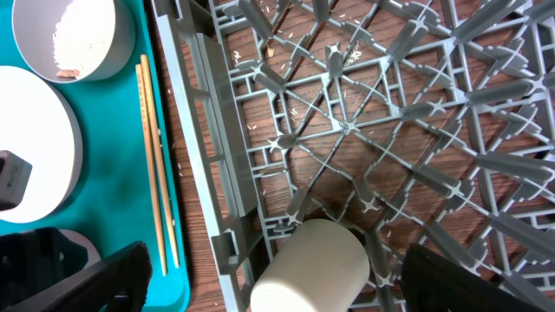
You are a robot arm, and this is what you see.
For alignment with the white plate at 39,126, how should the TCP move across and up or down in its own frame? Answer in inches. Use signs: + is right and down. (-11.5, 1.5)
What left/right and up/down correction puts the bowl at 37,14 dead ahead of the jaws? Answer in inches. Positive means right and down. (-9.8, -3.3)
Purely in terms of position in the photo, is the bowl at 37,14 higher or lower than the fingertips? higher
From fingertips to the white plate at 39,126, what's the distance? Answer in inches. 15.3
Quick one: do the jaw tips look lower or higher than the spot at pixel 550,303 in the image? higher
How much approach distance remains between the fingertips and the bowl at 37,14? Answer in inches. 9.9
